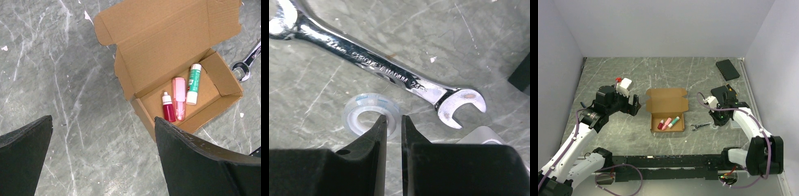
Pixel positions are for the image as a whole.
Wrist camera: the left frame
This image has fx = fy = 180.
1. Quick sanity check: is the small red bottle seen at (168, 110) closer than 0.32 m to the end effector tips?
yes
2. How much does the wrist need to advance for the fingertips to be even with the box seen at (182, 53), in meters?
approx. 0.176 m
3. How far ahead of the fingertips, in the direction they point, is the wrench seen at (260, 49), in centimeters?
approx. 25.3 cm
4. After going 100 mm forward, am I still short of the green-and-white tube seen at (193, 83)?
yes
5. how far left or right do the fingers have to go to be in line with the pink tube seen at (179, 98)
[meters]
0.139 m to the right
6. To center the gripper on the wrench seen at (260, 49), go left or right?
right
